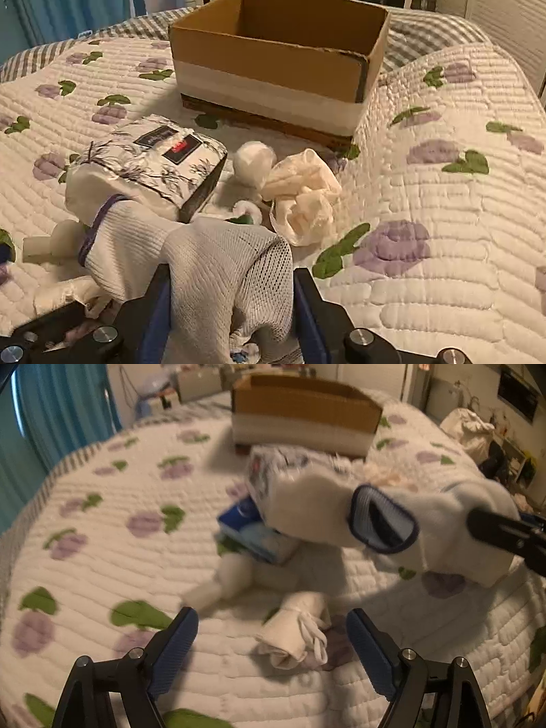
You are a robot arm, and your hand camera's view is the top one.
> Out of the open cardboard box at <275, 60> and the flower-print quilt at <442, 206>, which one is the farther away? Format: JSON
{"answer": "open cardboard box"}
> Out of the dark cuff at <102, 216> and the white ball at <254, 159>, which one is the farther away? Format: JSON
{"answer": "white ball"}
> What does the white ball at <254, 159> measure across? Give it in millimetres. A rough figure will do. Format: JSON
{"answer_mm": 33}
